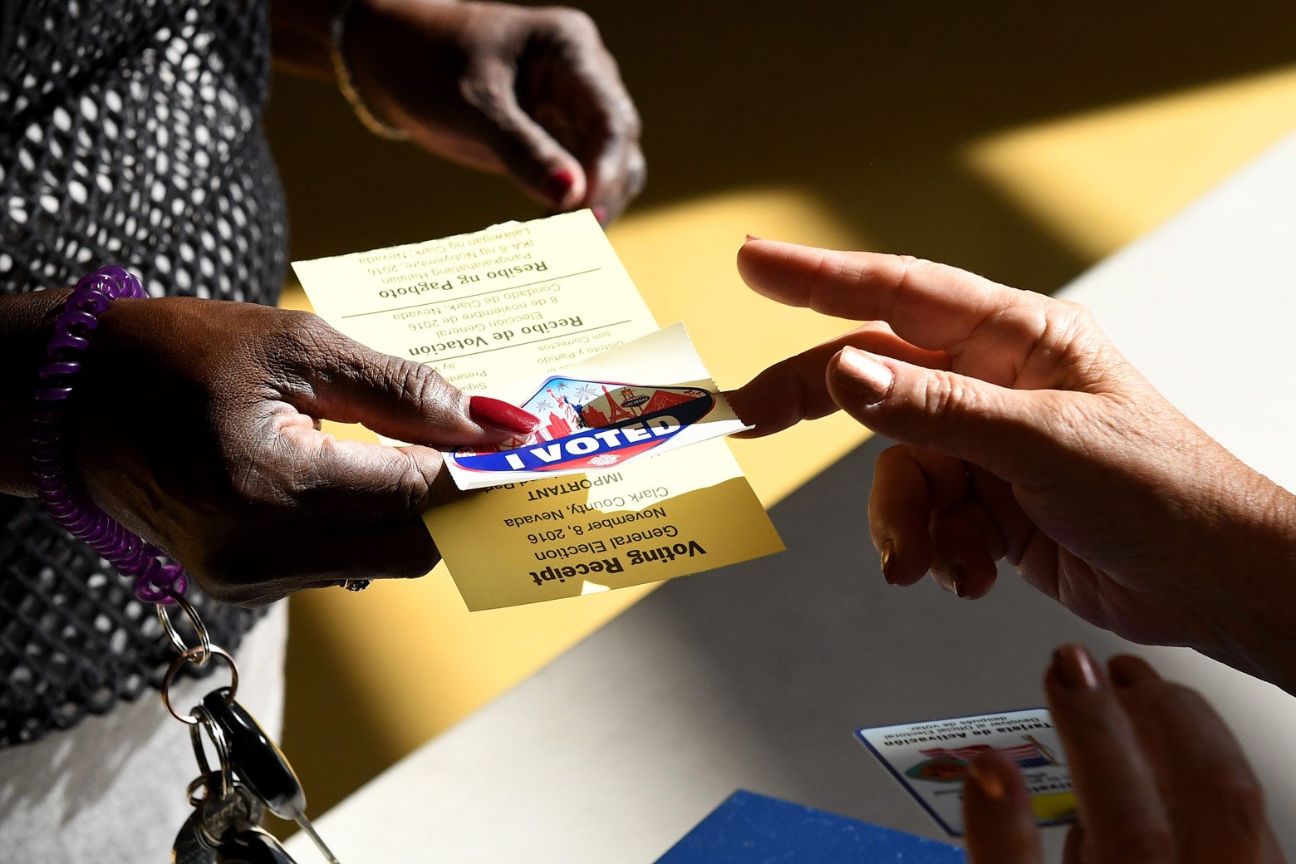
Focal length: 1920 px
How far away from the viewer does the keyring at (189, 660) sit? Use a full sentence. The distance from the camera to the keyring at (189, 660) comes out to 22.2 inches.
What depth does the camera see pixel (210, 107) at? Use a full sentence. From the look of it, pixel (210, 107) is 27.7 inches from the camera.
Can you tell if the activation card at (964, 743) is closer to the camera than pixel (46, 602)? (Y/N) Y.
I want to know how far the yellow voting receipt at (534, 340) is from the camera. Use a full sentence. The yellow voting receipt at (534, 340) appears at a camera distance of 24.2 inches.
Can you tell how far the purple coiled bracelet at (60, 456) is from the camera? Use a full sentence. The distance from the camera to the purple coiled bracelet at (60, 456) is 21.2 inches.
